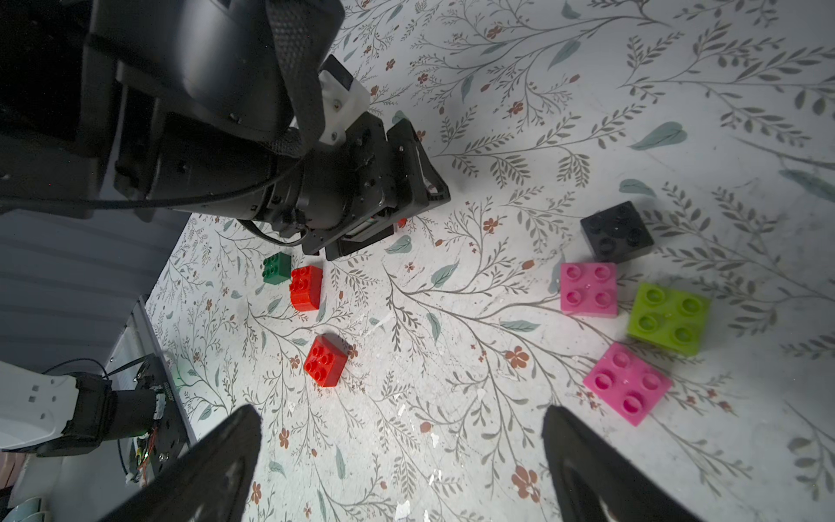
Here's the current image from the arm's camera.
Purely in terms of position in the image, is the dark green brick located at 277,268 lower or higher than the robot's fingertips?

higher

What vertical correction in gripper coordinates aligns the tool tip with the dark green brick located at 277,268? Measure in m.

0.097 m down

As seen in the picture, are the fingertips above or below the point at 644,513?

above

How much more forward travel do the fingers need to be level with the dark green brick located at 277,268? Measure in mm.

273 mm

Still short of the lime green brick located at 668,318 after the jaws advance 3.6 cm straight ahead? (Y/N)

Y

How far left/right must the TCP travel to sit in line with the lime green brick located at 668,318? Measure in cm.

15.2 cm to the right

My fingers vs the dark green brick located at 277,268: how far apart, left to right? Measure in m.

0.170 m to the left

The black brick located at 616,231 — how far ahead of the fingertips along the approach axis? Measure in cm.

12.0 cm

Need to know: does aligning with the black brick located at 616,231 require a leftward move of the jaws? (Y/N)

N

